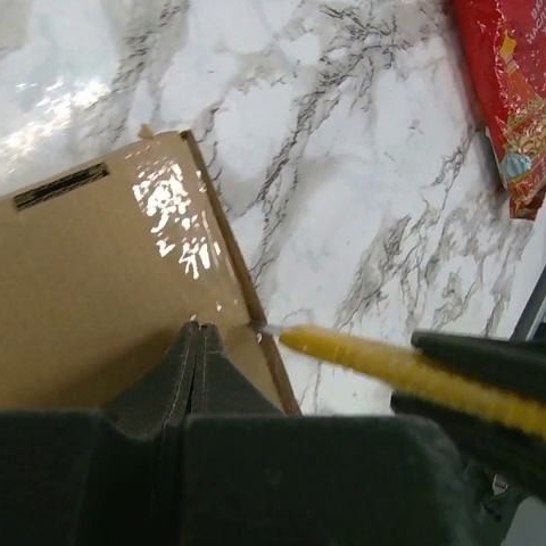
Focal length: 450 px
Operator: Sweeping your eyes across from the right edge, would the box @ <58, 287> be seen after or before the midpoint?
Robot: After
Operator: If you faced the camera, which of your ears, left or right, would be nearer to the box @ <58, 287>?
Robot: Right
